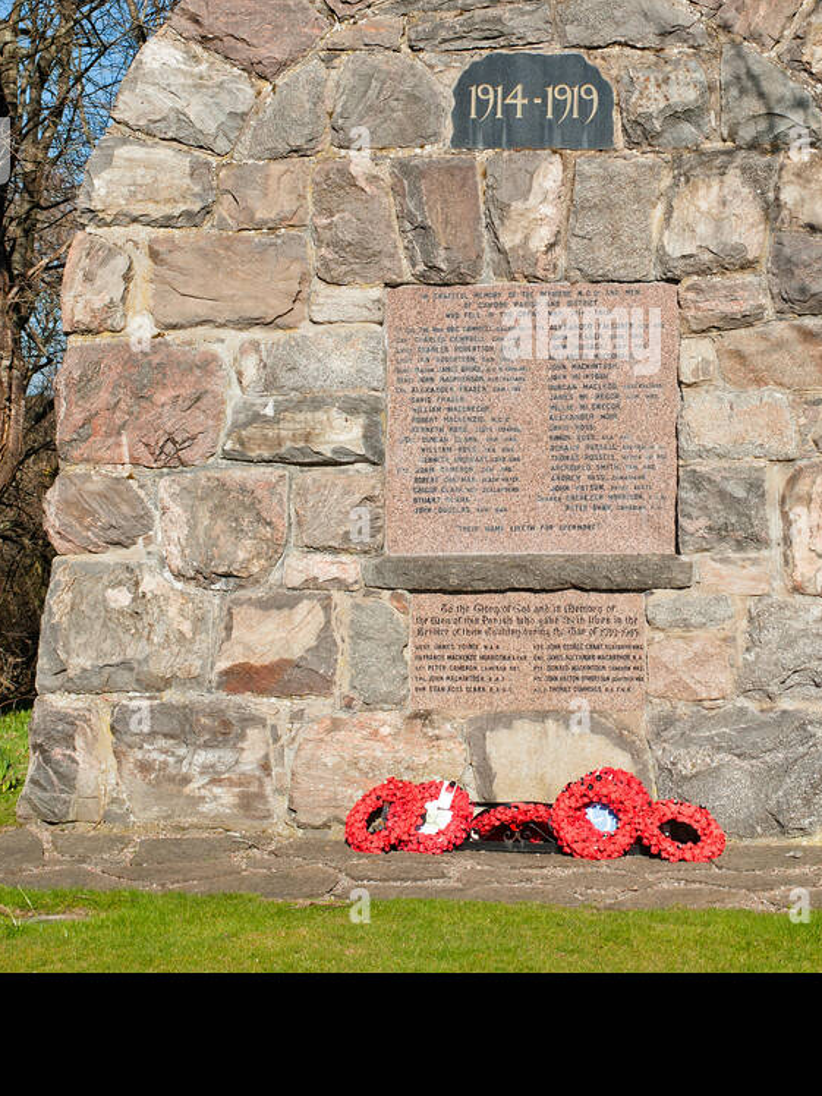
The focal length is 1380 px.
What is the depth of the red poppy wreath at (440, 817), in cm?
509.4
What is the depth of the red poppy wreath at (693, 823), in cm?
503.1
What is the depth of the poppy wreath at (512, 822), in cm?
511.3
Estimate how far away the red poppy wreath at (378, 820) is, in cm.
510.9
